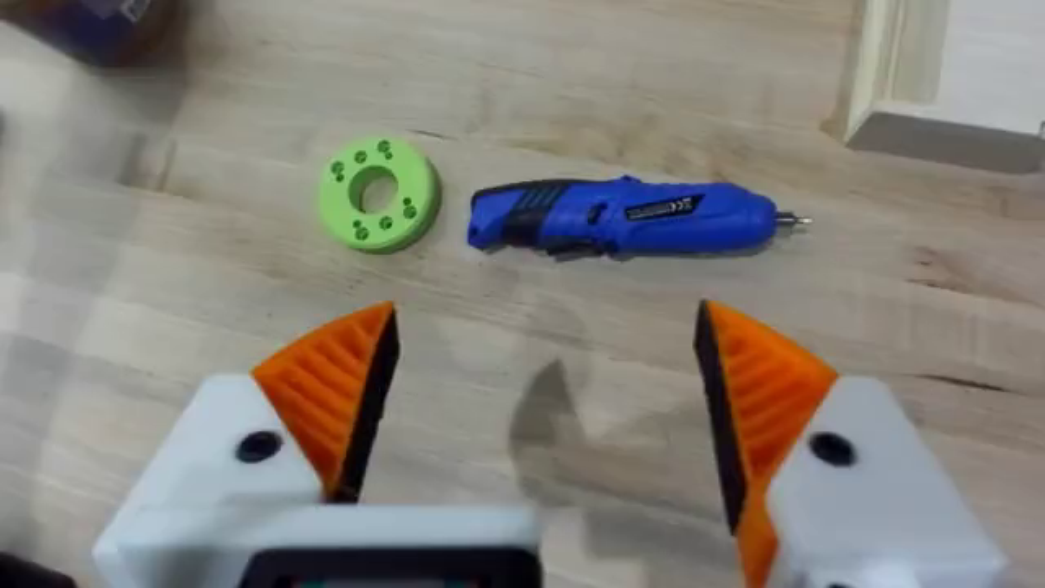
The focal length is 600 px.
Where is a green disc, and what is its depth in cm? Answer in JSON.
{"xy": [376, 231], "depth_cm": 43.2}
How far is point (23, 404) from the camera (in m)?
0.464
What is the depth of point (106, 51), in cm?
49.0
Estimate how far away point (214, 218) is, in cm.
47.6
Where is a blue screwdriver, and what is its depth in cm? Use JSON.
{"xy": [564, 218], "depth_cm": 39.7}
